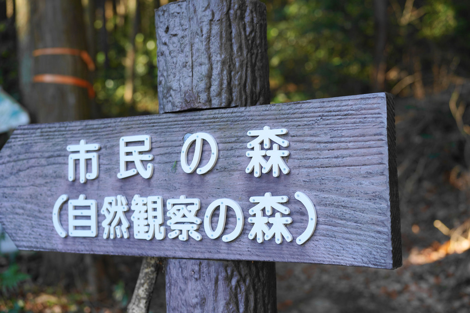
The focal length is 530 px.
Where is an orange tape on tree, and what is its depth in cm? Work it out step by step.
Location: (65, 81)
Edges: (34, 75), (92, 87)
Apparent size = √((92 - 34)² + (87 - 75)²) = 59 px
Real size ≈ 26.0 cm
Depth = focal length × real size / apparent size = 530 × 26.0 / 59 = 233.6 cm
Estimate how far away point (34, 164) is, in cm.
124.2
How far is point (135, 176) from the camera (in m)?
1.15
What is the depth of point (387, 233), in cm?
97.5
